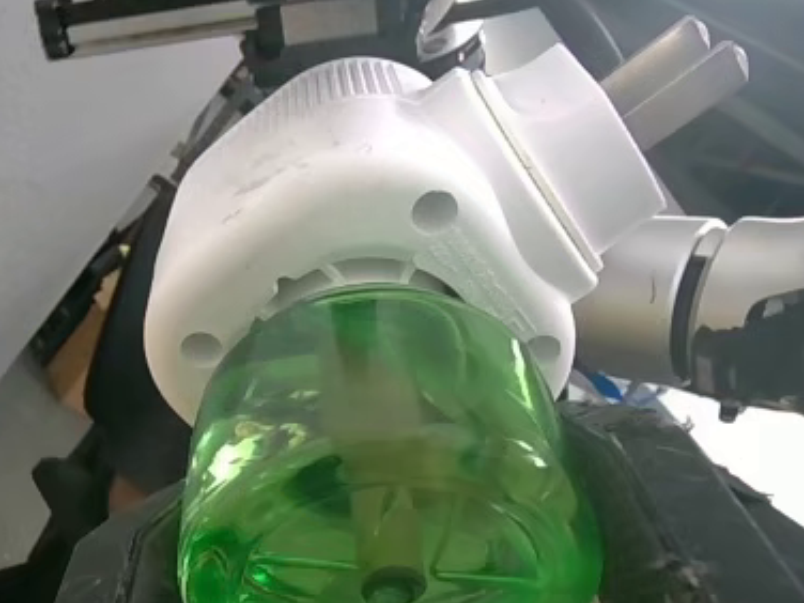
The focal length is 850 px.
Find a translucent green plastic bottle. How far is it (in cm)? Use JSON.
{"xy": [392, 542], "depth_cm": 8.8}
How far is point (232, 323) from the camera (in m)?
0.111
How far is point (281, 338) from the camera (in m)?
0.097
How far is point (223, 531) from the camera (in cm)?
8.4
